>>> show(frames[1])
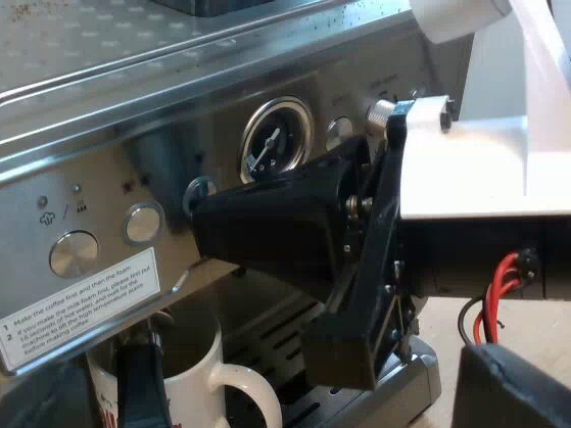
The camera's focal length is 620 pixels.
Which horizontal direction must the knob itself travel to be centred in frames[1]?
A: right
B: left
A
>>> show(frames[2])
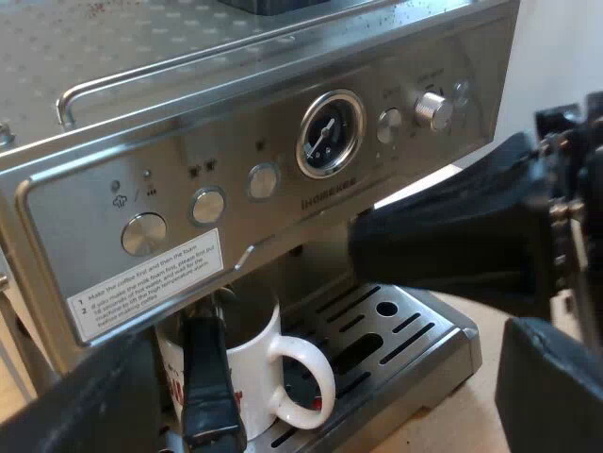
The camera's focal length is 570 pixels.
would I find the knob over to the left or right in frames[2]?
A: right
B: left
A
